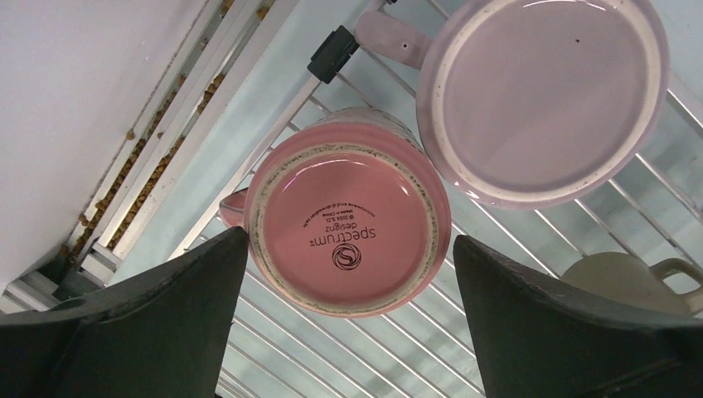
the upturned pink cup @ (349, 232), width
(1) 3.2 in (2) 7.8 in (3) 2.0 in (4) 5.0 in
(1)

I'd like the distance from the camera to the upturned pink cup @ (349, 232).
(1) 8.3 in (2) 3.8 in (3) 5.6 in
(3)

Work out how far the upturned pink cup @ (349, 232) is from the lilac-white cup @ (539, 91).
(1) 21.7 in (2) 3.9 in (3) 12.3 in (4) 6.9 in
(2)

